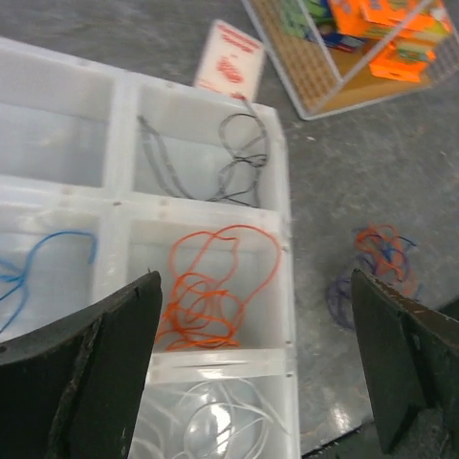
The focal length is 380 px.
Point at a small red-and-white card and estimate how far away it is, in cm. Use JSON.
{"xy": [229, 71], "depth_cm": 42.6}
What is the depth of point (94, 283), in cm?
26.1
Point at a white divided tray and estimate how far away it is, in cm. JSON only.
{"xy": [49, 158], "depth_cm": 34.2}
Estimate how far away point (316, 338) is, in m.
0.42
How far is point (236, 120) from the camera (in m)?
0.37
